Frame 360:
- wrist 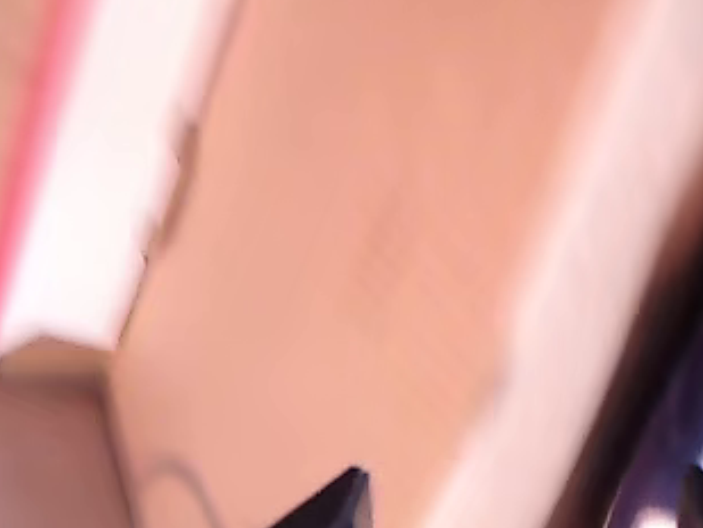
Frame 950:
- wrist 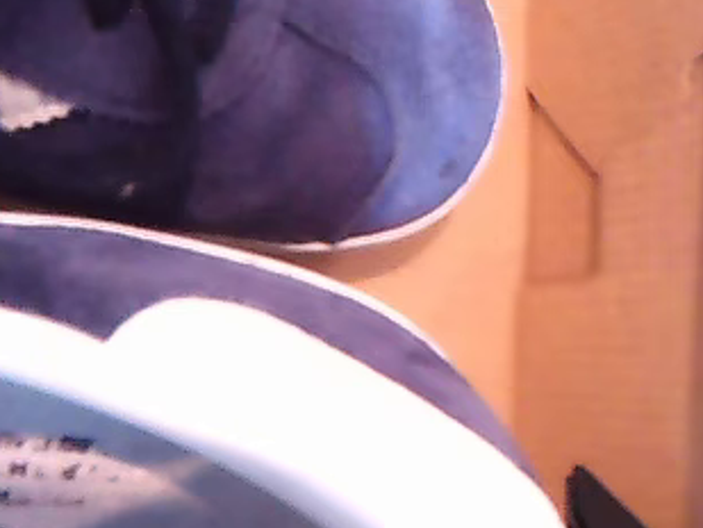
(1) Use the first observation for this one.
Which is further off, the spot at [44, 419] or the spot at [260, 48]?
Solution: The spot at [44, 419] is the more distant one.
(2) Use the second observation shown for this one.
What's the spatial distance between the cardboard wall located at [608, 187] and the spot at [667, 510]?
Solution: ~7.4 cm
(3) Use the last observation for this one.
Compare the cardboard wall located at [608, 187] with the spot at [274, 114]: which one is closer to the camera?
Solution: Pretty sure it's the spot at [274, 114].
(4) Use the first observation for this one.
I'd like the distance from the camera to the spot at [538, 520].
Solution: I'd estimate 20.0 cm.
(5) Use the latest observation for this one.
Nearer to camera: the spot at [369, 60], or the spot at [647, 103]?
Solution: That's the spot at [369, 60].
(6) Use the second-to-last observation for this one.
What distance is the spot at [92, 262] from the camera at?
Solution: 35.5 cm from the camera.
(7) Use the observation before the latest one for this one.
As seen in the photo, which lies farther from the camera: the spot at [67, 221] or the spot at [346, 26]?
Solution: The spot at [67, 221] is deeper.
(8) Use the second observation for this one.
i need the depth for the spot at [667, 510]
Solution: 20.6 cm, roughly.
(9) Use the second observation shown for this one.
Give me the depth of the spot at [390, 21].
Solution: 18.5 cm.
